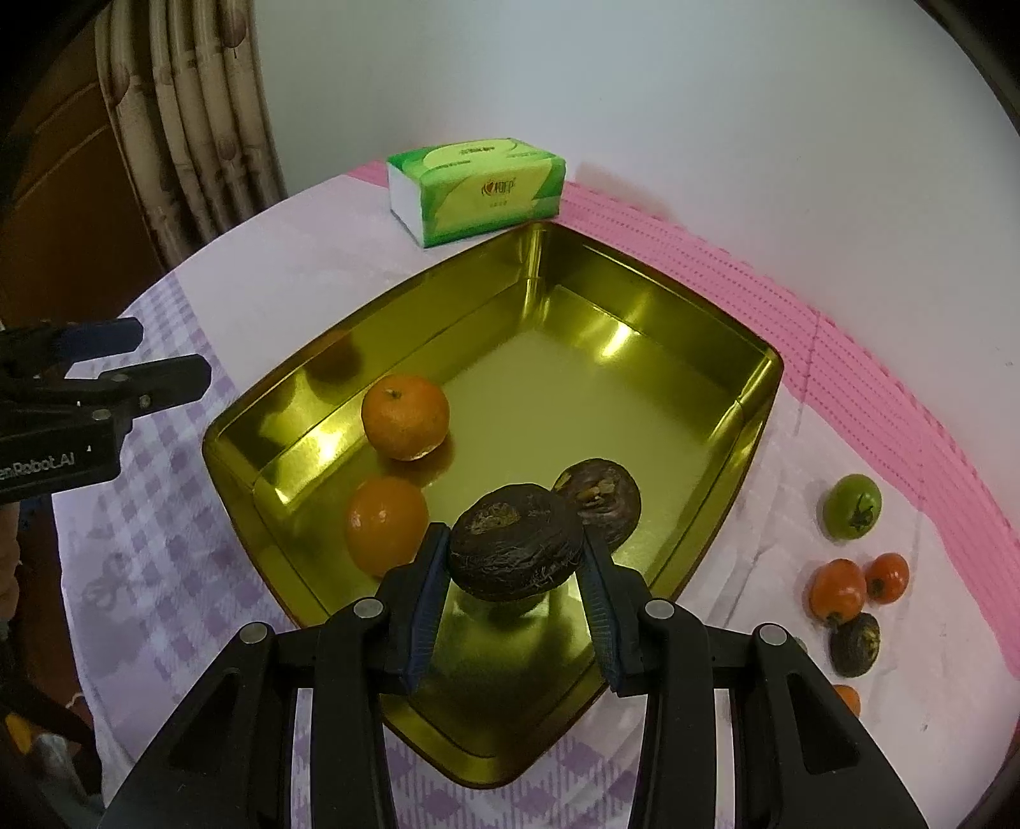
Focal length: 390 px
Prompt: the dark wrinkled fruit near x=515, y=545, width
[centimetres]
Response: About 3.7cm

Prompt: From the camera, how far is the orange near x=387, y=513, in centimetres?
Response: About 13.9cm

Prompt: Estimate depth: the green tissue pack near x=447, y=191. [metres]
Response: About 0.255m

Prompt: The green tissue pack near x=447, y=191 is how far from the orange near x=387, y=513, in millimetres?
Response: About 241mm

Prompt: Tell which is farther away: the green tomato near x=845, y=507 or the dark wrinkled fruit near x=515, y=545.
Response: The green tomato

